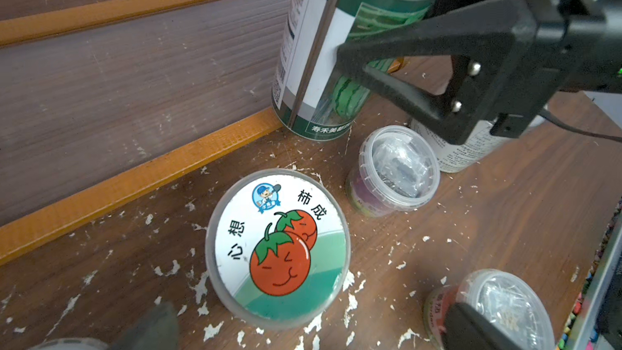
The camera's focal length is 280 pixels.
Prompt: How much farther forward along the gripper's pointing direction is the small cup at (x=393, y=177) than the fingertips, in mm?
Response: 136 mm

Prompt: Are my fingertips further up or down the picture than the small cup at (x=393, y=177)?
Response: down

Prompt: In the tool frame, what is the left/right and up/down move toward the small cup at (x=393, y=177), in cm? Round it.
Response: right: 7 cm and down: 3 cm

